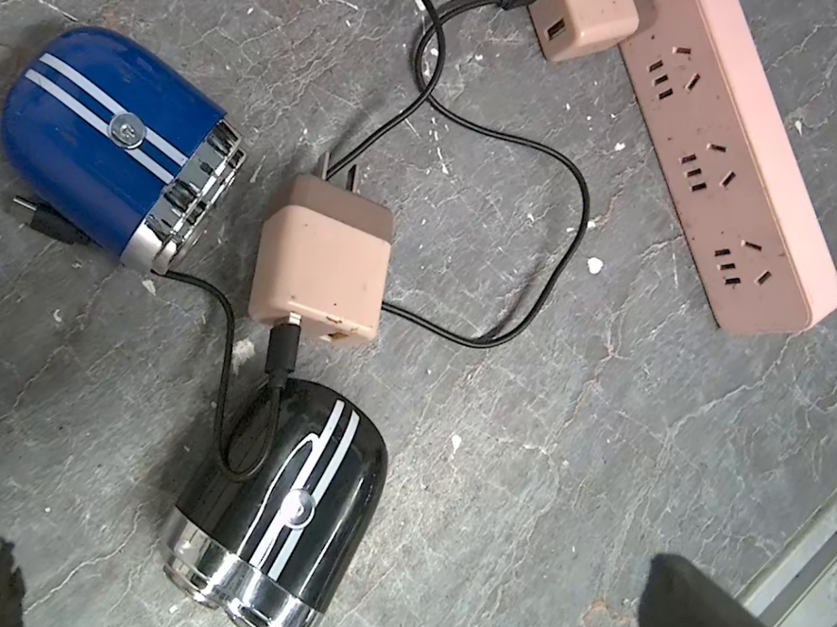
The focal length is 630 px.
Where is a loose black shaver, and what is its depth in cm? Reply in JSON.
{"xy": [280, 509], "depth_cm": 18.8}
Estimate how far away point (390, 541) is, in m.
0.232
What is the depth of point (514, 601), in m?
0.244
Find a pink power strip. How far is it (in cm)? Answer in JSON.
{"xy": [703, 95], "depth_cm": 27.1}
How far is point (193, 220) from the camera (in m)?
0.195
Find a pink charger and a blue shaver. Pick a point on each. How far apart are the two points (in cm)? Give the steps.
Pink charger: at (322, 274), depth ≈ 20.1 cm
Blue shaver: at (115, 147), depth ≈ 18.8 cm
Difference across the image ≈ 7.1 cm
Depth difference = 20.1 − 18.8 = 1.3 cm
Straight-line distance = √(difference across the image² + depth difference²) = √(7.1² + 1.3²) = 7.2 cm
